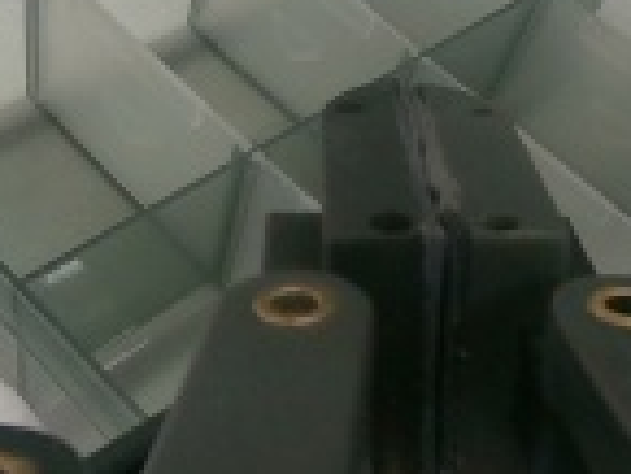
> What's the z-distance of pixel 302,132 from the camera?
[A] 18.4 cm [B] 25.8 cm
A
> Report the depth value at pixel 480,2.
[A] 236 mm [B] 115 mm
A
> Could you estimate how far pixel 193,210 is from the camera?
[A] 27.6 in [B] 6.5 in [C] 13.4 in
B
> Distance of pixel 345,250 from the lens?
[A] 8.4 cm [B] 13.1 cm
A
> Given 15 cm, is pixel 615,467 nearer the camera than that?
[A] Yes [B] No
A
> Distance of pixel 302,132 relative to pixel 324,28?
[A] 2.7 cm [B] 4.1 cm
B
